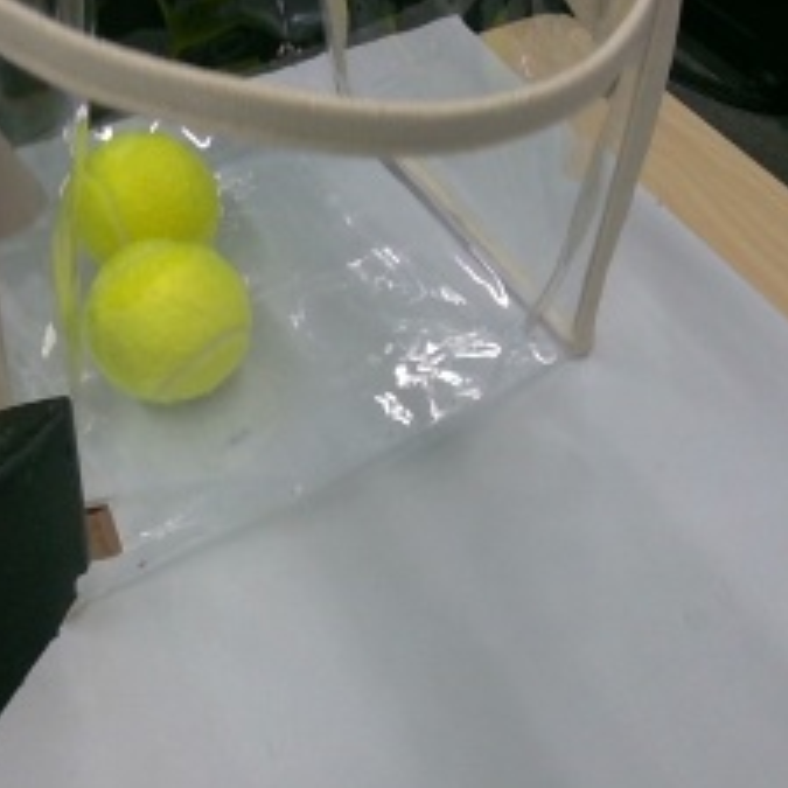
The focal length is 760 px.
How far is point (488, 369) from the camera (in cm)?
34.5
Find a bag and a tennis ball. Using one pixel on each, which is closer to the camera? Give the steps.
Bag: at (408, 106), depth ≈ 12.2 cm
Tennis ball: at (166, 316), depth ≈ 28.4 cm
Comparison: 12.2 < 28.4
Closer to the camera: bag
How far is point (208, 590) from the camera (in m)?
0.285
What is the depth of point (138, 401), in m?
0.330
